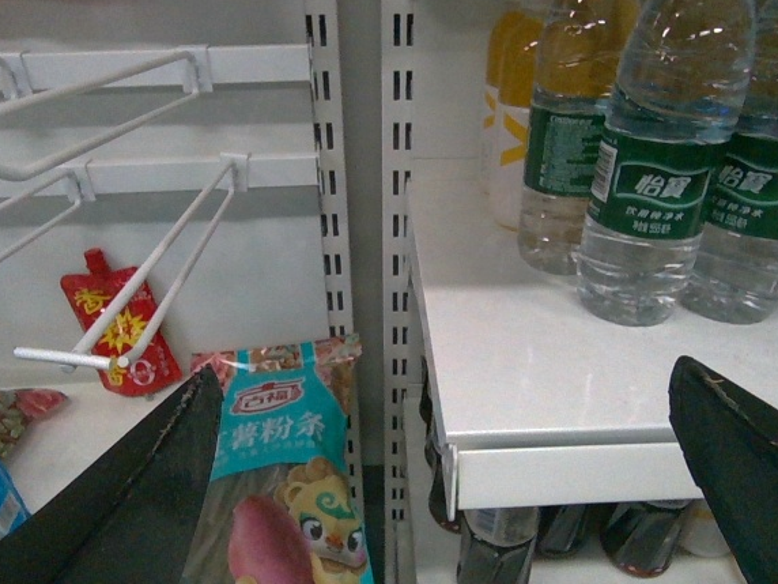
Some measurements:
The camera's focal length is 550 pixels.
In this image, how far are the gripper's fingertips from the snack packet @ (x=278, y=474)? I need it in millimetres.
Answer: 422
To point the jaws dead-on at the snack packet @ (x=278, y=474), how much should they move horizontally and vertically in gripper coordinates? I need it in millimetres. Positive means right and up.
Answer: (-109, -325)
